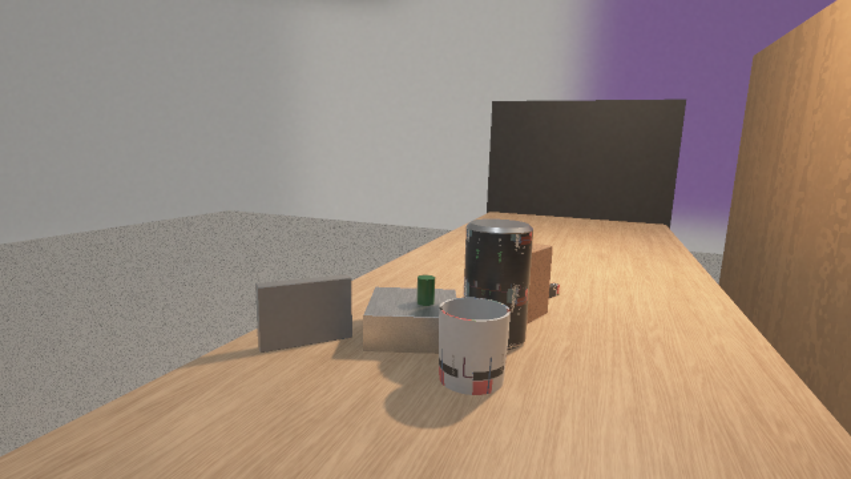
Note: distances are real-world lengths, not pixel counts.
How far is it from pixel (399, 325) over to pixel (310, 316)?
about 9 cm
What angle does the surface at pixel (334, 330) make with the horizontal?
about 90°
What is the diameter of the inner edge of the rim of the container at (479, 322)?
about 5 cm
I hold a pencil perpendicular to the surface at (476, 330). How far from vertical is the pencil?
about 90°
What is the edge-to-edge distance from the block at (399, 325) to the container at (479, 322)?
about 2 cm
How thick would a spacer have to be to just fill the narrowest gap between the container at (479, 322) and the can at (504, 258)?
about 3 cm
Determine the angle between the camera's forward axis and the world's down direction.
about 79°
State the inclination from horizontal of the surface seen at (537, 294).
about 90°
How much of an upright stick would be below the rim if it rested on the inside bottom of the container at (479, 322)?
about 6 cm
